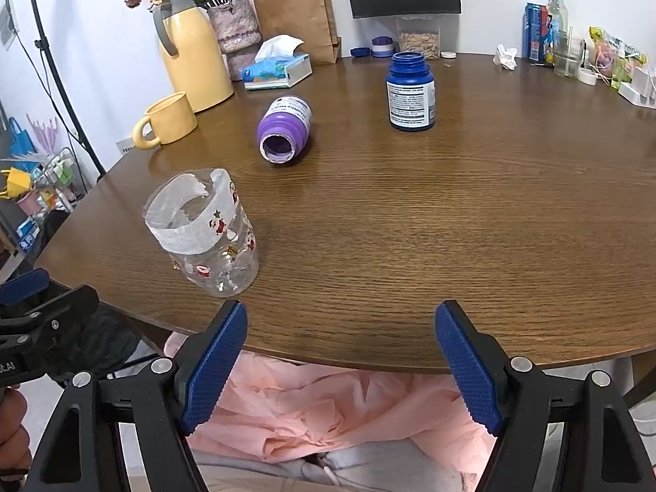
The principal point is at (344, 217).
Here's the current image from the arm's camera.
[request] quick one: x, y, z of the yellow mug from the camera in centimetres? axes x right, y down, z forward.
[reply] -32.5, -19.4, 49.9
